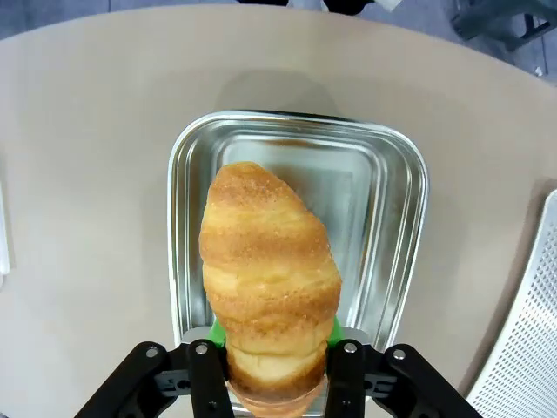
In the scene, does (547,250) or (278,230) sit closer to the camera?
(278,230)

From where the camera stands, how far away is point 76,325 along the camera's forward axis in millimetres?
248

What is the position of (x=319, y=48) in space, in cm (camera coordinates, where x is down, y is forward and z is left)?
(-10.3, 17.6, -2.5)

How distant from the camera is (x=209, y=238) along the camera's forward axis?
0.341 ft

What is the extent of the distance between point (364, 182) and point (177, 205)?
0.113m

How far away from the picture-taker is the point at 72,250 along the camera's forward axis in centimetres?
22.5

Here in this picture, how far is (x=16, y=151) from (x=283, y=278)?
0.265m

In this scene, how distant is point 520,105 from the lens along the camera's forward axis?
17.4 centimetres

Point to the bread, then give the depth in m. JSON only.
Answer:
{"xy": [271, 279], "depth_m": 0.098}

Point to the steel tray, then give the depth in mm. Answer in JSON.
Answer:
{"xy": [401, 227], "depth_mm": 162}

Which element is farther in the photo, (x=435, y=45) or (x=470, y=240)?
(x=470, y=240)

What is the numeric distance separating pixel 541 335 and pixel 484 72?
26.2 cm

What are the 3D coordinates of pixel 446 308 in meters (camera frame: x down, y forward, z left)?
(0.074, 0.221, -0.133)

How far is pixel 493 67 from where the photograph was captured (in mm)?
169

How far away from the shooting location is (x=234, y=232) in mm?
100

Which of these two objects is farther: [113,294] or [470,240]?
[113,294]

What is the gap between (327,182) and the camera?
0.196 metres

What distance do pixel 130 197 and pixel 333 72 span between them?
0.161 metres

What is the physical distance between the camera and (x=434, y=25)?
0.927m
